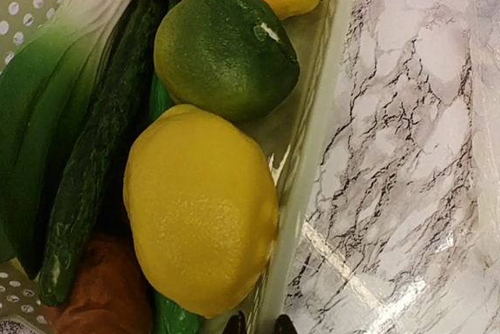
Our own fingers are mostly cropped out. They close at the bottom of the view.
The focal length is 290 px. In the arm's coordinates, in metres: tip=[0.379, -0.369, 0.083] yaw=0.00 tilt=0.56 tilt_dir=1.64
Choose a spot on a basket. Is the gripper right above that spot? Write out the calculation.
Basket: pixel (289, 136)
Spot straight below the gripper: (260, 327)
Gap right in the picture: about 0.015 m
Gap up in the picture: about 0.085 m
Picture right, in the arm's axes = (cos(yaw), sin(yaw)) = (cos(0.00), sin(0.00)) = (1.000, 0.000)
Picture up, in the arm's axes = (-sin(yaw), cos(yaw)) = (0.000, 1.000)
Move = gap right * picture right + gap up * picture up = 0.015 * (1.000, 0.000) + 0.085 * (0.000, 1.000) = (0.015, 0.085) m
New position = tip + move = (0.379, -0.369) + (0.015, 0.085) = (0.394, -0.284) m
Length of the move = sqrt(0.015^2 + 0.085^2) = 0.086 m
Lined up (within 0.02 m)? 0.086 >= 0.02, so no
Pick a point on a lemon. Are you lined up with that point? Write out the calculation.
Lemon: pixel (200, 194)
Spot straight below the gripper: (260, 327)
Gap right in the picture: about -0.019 m
Gap up in the picture: about 0.047 m
Picture right, in the arm's axes = (cos(yaw), sin(yaw)) = (cos(0.00), sin(0.00)) = (1.000, 0.000)
Picture up, in the arm's axes = (-sin(yaw), cos(yaw)) = (0.000, 1.000)
Move = gap right * picture right + gap up * picture up = -0.019 * (1.000, 0.000) + 0.047 * (0.000, 1.000) = (-0.019, 0.047) m
New position = tip + move = (0.379, -0.369) + (-0.019, 0.047) = (0.360, -0.322) m
Length of the move = sqrt((-0.019)^2 + 0.047^2) = 0.051 m
Lined up (within 0.02 m)? 0.051 >= 0.02, so no
